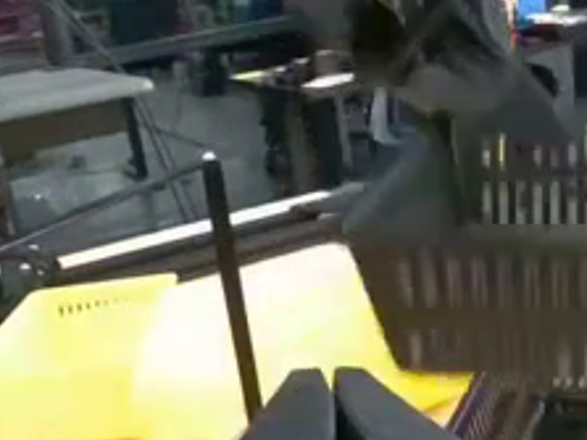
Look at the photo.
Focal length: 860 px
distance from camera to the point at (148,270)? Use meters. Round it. Roughly 0.82 m from the viewpoint.
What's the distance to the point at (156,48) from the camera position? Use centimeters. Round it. Somewhere near 407 cm.
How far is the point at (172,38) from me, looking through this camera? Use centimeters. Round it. The camera is 408 cm from the point at (172,38).
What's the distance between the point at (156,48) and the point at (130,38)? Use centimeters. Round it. Roughly 13 cm in a straight line.
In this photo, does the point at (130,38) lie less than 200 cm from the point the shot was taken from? no
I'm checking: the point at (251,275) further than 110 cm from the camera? no
